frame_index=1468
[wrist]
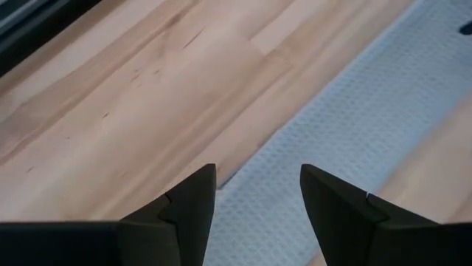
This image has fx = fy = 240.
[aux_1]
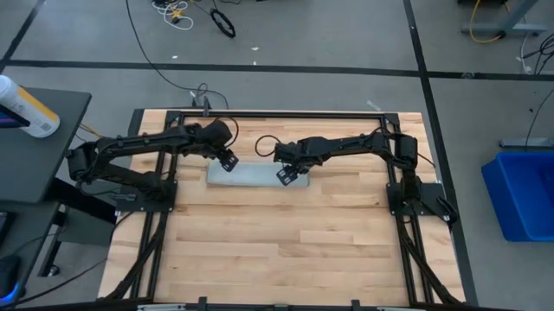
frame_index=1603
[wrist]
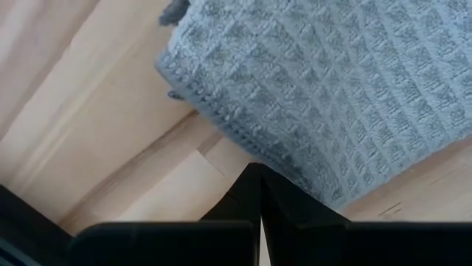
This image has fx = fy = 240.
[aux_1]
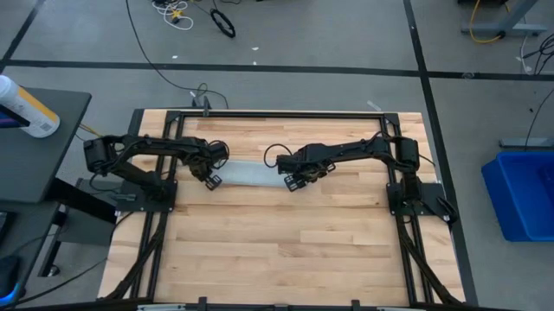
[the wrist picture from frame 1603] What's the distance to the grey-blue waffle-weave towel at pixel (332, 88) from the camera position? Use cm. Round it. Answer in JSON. {"estimate_cm": 8}
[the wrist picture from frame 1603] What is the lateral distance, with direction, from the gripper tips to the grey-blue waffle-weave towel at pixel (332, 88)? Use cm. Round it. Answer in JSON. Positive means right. {"right_cm": 2}
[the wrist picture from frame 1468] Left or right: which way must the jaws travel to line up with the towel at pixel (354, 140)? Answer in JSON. {"estimate": "right"}
